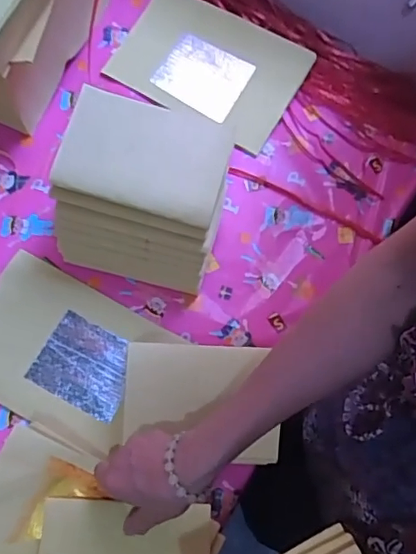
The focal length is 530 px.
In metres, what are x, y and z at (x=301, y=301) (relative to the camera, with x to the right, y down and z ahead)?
(0.110, 0.033, 0.629)

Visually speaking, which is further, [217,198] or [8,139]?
[8,139]

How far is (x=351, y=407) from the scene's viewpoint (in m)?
0.478

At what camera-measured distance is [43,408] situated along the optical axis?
22.28 inches

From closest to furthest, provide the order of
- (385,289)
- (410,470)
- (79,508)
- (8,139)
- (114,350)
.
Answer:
(385,289) < (410,470) < (79,508) < (114,350) < (8,139)

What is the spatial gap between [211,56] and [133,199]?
30.6 centimetres

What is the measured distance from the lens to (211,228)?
533 millimetres

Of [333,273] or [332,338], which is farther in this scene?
[333,273]

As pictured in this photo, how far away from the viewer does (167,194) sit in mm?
531

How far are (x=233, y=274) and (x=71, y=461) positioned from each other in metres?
0.278

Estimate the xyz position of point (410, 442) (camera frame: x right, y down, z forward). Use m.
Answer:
(0.160, 0.133, 0.414)

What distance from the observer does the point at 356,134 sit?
0.715 metres

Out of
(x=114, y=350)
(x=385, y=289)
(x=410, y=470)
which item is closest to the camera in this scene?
(x=385, y=289)

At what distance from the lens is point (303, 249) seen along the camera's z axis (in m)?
0.655

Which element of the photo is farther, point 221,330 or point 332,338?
point 221,330

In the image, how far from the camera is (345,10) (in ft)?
2.313

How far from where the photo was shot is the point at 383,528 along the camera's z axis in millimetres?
430

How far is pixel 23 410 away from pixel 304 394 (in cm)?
32.7

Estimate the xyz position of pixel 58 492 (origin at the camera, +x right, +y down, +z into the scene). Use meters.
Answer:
(-0.148, 0.216, 0.507)

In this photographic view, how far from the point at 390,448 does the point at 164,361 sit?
0.742ft

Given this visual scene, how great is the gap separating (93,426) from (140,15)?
0.554 meters

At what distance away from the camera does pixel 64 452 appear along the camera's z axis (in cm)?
51.8
